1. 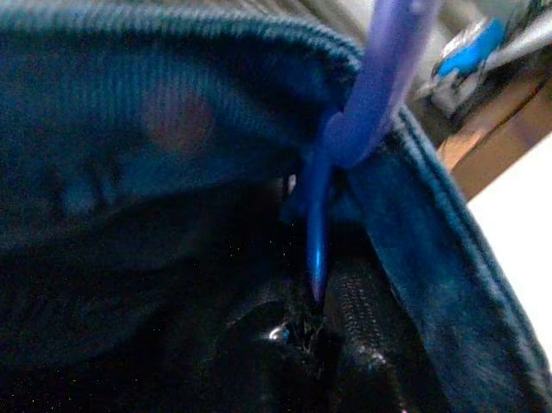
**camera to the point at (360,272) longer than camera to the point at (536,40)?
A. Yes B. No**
B.

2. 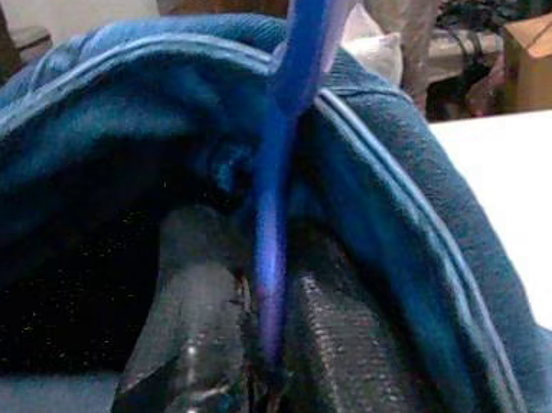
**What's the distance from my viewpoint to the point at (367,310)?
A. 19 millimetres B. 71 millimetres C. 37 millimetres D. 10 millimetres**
B.

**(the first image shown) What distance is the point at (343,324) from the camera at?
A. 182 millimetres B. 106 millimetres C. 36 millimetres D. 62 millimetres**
D.

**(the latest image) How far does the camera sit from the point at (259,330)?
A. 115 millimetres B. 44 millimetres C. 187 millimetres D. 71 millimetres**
D.

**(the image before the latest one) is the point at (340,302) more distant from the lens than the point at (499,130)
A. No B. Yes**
A.

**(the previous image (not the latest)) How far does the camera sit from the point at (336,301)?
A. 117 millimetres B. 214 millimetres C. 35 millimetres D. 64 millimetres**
D.

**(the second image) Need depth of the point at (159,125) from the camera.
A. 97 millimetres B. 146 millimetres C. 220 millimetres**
A.

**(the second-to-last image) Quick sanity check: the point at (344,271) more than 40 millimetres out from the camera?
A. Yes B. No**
A.

